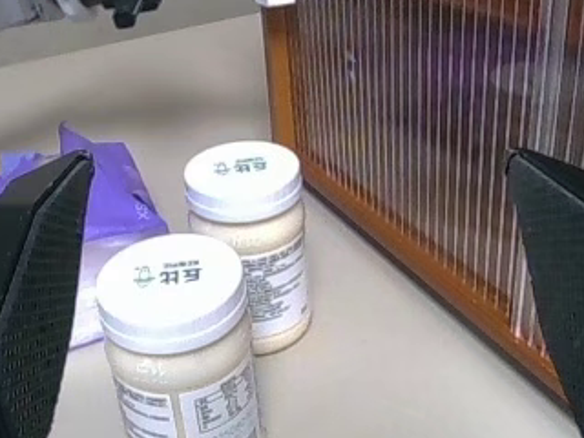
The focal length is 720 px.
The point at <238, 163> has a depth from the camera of 35.9 centimeters.
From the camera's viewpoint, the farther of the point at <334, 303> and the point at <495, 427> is the point at <334, 303>.
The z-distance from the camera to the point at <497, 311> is 36.5 centimeters.
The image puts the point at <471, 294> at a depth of 37.5 centimeters.
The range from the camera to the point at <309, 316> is 39.0 centimeters.
